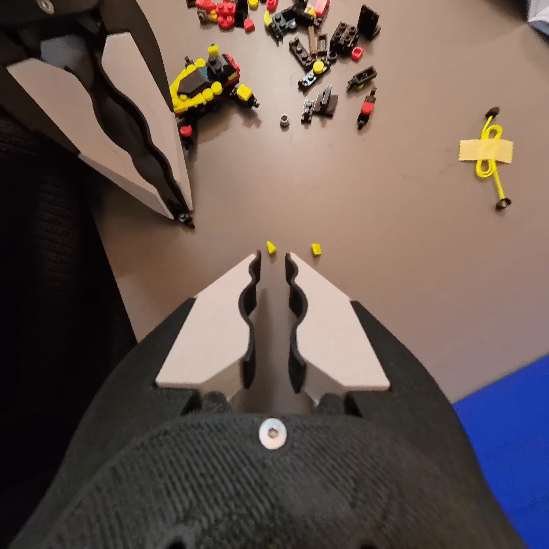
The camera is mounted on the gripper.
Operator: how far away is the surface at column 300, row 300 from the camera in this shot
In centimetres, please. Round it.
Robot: about 10 centimetres
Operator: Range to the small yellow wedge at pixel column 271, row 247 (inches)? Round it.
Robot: about 7 inches
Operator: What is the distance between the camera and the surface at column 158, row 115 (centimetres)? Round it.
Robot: about 15 centimetres
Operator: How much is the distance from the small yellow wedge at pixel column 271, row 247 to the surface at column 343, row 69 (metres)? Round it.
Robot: about 0.15 metres
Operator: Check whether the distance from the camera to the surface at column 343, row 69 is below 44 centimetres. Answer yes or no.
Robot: yes
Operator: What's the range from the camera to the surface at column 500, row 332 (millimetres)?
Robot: about 156 millimetres
